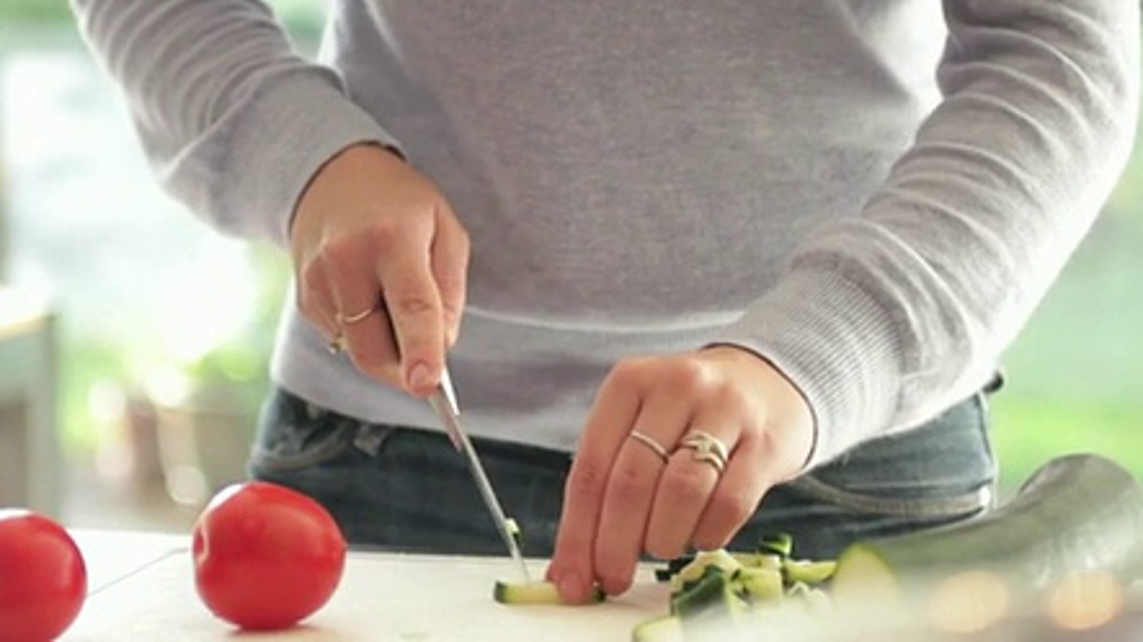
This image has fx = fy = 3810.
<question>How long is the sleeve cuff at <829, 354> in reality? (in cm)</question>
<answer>8</answer>
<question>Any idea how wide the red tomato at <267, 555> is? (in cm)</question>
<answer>7</answer>
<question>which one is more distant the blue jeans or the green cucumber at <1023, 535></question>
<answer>blue jeans</answer>
